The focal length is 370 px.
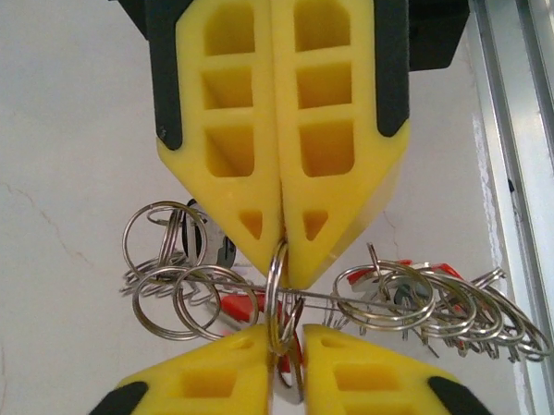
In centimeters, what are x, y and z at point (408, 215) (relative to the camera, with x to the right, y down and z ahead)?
(9.6, 0.6, 26.5)

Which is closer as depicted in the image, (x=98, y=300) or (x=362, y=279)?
(x=362, y=279)

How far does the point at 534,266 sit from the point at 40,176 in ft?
1.429

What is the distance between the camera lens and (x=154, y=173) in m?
0.332

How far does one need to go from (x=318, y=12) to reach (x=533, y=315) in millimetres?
248

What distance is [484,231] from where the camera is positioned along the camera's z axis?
9.80 inches

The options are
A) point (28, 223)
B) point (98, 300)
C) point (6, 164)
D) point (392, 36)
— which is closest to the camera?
point (392, 36)

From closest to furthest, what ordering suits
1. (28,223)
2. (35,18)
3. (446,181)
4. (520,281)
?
1. (520,281)
2. (446,181)
3. (28,223)
4. (35,18)

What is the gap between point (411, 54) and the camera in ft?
0.380

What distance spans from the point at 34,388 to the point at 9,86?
1.060 feet

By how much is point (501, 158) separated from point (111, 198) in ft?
1.071

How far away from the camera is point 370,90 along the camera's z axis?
0.068 meters

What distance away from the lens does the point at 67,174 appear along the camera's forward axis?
1.178ft

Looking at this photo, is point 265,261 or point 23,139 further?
point 23,139

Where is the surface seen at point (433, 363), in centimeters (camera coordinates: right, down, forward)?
(10.4, 10.4, 23.8)

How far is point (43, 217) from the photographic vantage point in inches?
13.93

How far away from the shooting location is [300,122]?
0.070 m

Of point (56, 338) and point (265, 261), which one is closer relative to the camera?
point (265, 261)

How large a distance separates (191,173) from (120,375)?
28.3 centimetres

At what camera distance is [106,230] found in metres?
0.331

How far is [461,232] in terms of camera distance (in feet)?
0.829

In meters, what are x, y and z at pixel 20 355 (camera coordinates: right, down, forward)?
(-0.227, 0.131, 0.323)
